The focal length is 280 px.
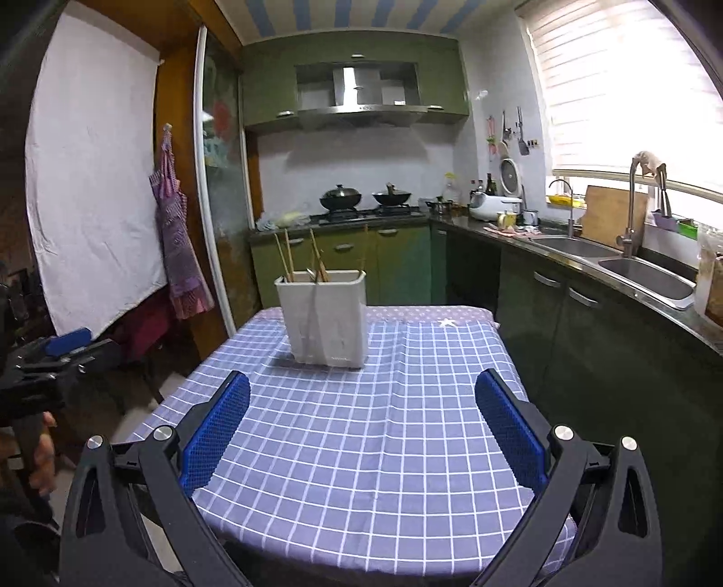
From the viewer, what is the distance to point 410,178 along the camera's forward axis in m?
2.29

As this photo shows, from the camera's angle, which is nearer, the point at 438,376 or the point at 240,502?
the point at 240,502

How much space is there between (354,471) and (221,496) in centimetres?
16.5

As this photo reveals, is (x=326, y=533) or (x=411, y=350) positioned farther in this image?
(x=411, y=350)

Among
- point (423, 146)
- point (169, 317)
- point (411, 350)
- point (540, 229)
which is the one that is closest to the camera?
point (411, 350)

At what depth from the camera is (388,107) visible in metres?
1.64

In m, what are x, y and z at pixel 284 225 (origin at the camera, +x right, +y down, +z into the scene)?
(-0.559, -0.546, 2.015)

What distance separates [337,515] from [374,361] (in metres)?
0.30

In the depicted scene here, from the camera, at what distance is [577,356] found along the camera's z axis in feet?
2.10

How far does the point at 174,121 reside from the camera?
1021 mm

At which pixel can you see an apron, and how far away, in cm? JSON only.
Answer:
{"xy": [179, 244], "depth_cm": 116.9}

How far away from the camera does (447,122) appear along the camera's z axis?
2029 millimetres

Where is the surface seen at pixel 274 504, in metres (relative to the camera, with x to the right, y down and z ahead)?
(-0.092, 0.228, 0.235)

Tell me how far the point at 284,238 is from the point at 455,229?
1117 mm

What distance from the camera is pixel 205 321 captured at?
4.730ft

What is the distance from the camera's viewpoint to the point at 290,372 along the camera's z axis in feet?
1.56

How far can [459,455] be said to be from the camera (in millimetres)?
279

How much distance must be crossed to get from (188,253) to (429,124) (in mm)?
2217
